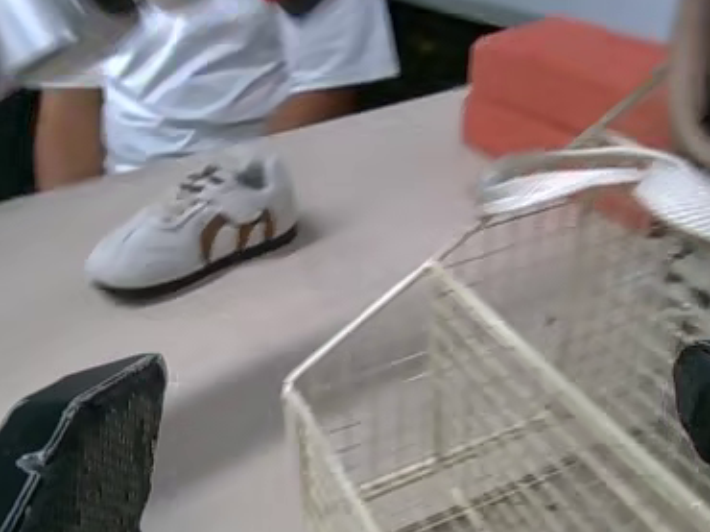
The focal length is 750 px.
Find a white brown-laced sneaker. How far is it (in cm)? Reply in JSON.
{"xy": [231, 212], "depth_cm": 51.0}
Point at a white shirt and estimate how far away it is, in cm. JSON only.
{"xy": [200, 73], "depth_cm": 92.7}
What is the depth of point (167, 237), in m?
0.495
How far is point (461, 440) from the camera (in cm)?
35.4
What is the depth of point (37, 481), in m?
0.066
